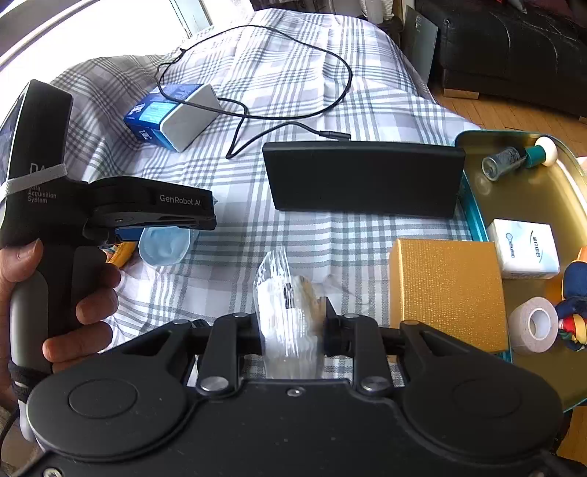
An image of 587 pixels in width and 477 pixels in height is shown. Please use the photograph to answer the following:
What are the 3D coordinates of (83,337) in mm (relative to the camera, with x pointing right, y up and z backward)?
(-119, -55, -112)

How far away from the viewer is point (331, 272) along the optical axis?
0.735 feet

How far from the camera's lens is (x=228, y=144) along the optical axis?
1.110 ft

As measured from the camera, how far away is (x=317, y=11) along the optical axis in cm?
84.0

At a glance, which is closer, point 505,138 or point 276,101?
point 505,138

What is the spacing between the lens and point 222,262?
25.5 centimetres

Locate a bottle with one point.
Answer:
[510, 159]

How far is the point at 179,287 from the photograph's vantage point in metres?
0.249

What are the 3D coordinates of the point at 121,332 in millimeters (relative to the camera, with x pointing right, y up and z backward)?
(-183, -98, -235)

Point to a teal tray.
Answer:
[531,205]

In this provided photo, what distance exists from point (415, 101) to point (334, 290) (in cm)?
26.6

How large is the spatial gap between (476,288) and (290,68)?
42.5cm

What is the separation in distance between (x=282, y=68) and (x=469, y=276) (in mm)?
426

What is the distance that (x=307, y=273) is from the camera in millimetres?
230

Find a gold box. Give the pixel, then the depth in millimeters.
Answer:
(447,289), 165 millimeters

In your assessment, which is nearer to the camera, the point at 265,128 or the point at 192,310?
the point at 192,310

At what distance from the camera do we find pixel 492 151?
0.262 metres

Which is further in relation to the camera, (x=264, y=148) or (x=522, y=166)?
(x=522, y=166)

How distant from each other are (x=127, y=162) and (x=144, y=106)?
10.0 cm

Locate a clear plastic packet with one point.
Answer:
(286,304)

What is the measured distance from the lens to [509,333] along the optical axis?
173mm
